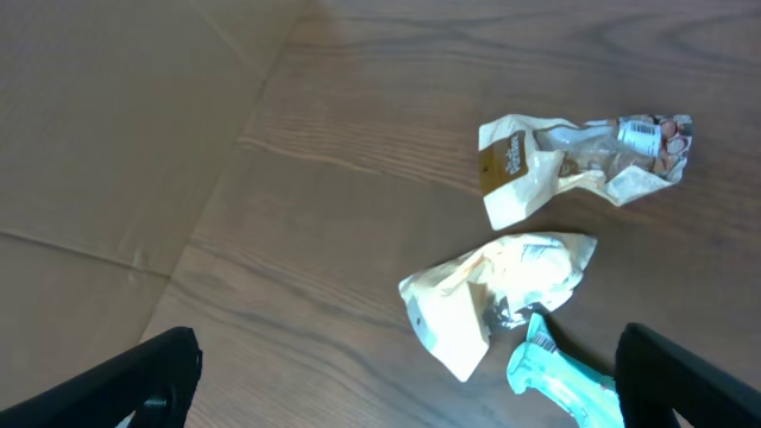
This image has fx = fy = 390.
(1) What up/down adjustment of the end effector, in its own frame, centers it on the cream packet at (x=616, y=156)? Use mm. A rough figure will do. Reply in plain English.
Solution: The TCP, moving up or down in the end effector's frame to center on the cream packet at (x=616, y=156), needs to go 46 mm down.
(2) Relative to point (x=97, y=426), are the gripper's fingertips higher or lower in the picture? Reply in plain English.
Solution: In the picture, the gripper's fingertips appear higher than point (x=97, y=426).
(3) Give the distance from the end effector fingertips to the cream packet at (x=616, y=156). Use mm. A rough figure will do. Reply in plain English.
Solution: Right now, the cream packet at (x=616, y=156) is 390 mm from the gripper tips.
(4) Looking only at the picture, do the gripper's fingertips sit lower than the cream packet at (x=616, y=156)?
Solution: Yes.
